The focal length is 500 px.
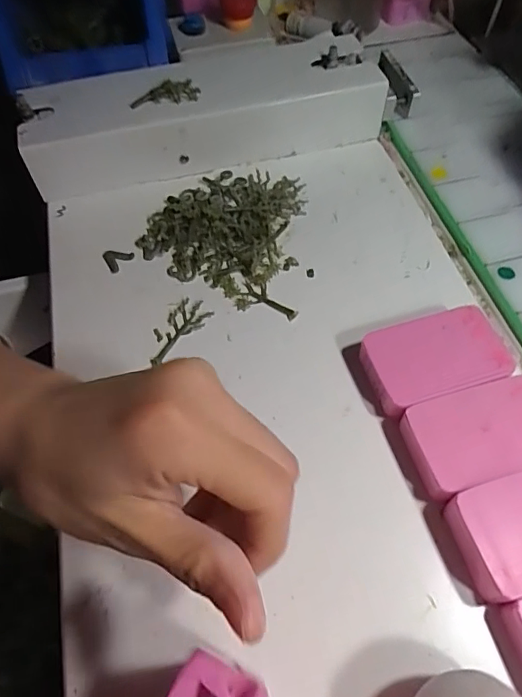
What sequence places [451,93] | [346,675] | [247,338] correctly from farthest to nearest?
[451,93] > [247,338] > [346,675]

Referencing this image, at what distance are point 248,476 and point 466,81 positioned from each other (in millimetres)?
400

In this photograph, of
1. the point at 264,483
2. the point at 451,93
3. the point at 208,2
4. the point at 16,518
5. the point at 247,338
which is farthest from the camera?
the point at 208,2

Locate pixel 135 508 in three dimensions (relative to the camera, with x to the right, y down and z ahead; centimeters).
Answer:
(-3.8, 4.8, 15.0)

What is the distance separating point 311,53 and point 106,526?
357mm

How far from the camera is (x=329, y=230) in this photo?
334mm

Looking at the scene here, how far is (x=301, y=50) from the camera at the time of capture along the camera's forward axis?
1.218 feet

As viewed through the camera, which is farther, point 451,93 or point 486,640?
point 451,93

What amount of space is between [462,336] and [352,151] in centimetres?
18.8

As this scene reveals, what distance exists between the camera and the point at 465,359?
0.258 metres

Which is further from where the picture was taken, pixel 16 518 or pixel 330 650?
pixel 16 518

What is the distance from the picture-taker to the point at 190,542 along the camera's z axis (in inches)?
5.63

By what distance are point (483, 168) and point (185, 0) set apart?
1.004 feet

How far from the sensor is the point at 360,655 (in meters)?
0.207

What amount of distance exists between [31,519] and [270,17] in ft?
1.470

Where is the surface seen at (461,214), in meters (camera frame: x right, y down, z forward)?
(0.134, -0.090, 0.331)

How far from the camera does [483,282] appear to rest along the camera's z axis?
30.8 cm

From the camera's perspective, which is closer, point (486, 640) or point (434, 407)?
point (486, 640)

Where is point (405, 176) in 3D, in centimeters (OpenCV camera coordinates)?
(10.6, -12.5, 36.2)

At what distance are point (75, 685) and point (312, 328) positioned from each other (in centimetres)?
20.4

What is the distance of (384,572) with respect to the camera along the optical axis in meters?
0.223

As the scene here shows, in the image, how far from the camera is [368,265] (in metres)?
0.319

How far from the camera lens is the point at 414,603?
0.216 meters
